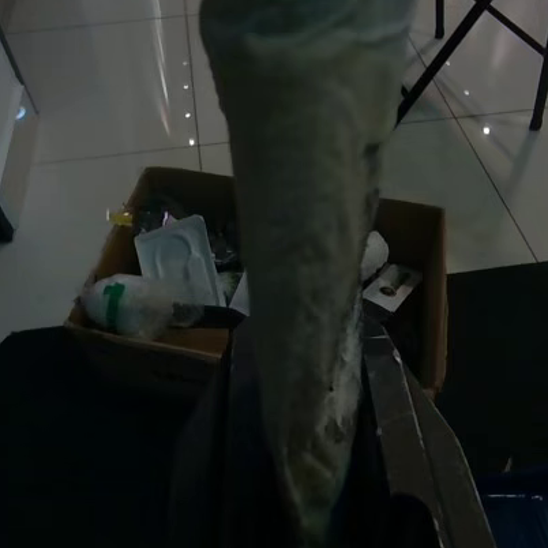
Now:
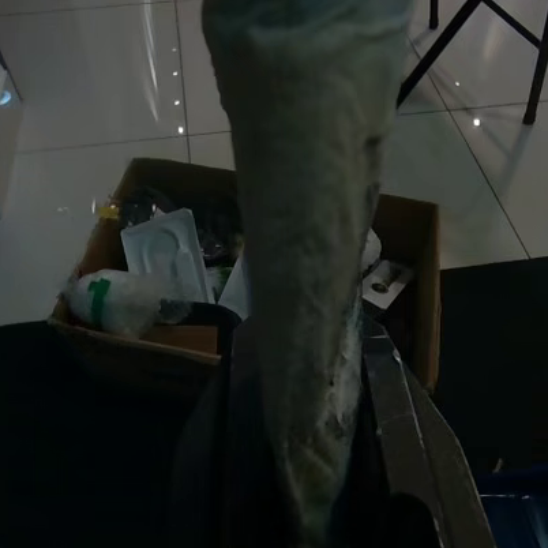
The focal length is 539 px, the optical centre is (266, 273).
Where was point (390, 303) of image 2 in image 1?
[398, 306]
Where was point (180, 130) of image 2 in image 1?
[191, 141]
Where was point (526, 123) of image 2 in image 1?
[533, 129]
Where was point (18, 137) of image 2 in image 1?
[34, 149]
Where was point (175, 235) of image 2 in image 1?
[187, 240]
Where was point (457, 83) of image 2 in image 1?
[466, 92]
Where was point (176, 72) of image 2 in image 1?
[187, 86]
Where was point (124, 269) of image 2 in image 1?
[138, 274]
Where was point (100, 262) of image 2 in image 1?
[114, 267]
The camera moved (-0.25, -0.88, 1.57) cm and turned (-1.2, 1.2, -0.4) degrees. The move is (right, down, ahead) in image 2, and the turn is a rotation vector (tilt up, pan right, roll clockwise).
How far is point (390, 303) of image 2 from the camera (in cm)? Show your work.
Same point in image 1: (398, 306)
Lens distortion: small
Corrected for the turn = (398, 306) rotated by (1.2, -1.2, 0.4) degrees = (386, 295)
Shift in y = 295 - 303 = -8 px, too small to triangulate
Depth by eye: about 68.1 cm
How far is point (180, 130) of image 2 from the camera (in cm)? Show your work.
Same point in image 1: (191, 141)
Lens distortion: small
Corrected for the turn = (191, 141) rotated by (1.2, -1.2, 0.4) degrees = (180, 128)
Shift in y = 128 - 130 = -2 px, too small to triangulate
Depth by eye: about 101.5 cm
